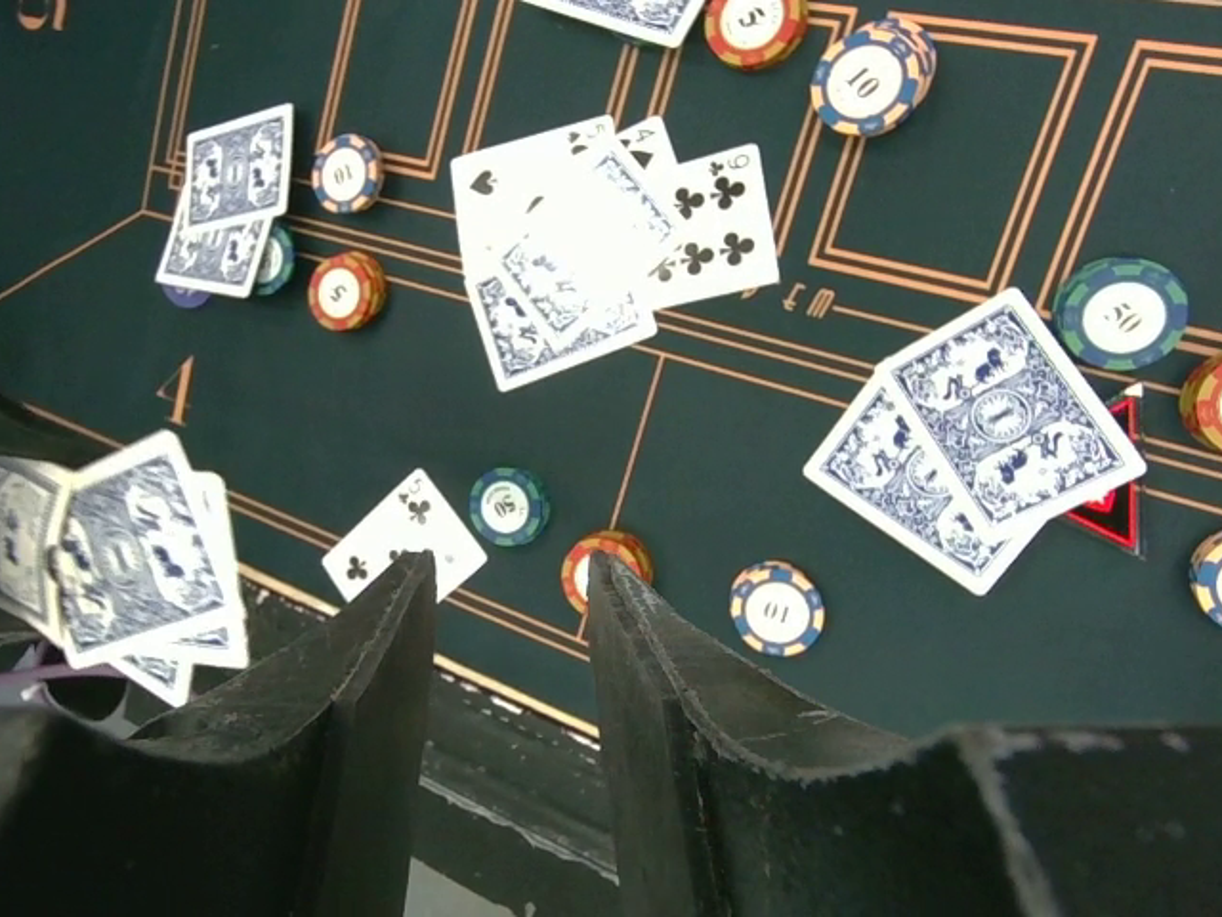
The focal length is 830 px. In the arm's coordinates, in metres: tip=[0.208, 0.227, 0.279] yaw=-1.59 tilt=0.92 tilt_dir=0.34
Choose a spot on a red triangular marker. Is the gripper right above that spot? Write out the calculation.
Red triangular marker: at (1108, 514)
Where the gripper would land: (743, 539)
Error right in the image ≈ 0.143 m
Error up in the image ≈ 0.014 m
Image right, in the arm's axes = (cos(yaw), sin(yaw)) = (cos(-1.59), sin(-1.59)) = (-0.019, -1.000)
Image up, in the arm's axes = (-sin(yaw), cos(yaw)) = (1.000, -0.019)
Move = error right * image right + error up * image up = 0.143 * (-0.019, -1.000) + 0.014 * (1.000, -0.019) = (0.011, -0.143) m
Goal = tip + move = (0.208, 0.227) + (0.011, -0.143) = (0.219, 0.084) m
Length of the move = sqrt(0.011^2 + (-0.143)^2) = 0.143 m
Lined up (within 0.02 m)? 0.143 >= 0.02, so no
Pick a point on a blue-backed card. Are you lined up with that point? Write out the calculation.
Blue-backed card: at (142, 558)
Where the gripper would land: (743, 539)
Error right in the image ≈ -0.157 m
Error up in the image ≈ 0.000 m
Image right, in the arm's axes = (cos(yaw), sin(yaw)) = (cos(-1.59), sin(-1.59)) = (-0.019, -1.000)
Image up, in the arm's axes = (-sin(yaw), cos(yaw)) = (1.000, -0.019)
Move = error right * image right + error up * image up = -0.157 * (-0.019, -1.000) + 0.000 * (1.000, -0.019) = (0.003, 0.157) m
Goal = tip + move = (0.208, 0.227) + (0.003, 0.157) = (0.211, 0.384) m
Length of the move = sqrt(0.003^2 + 0.157^2) = 0.157 m
Lined up (within 0.02 m)? 0.157 >= 0.02, so no
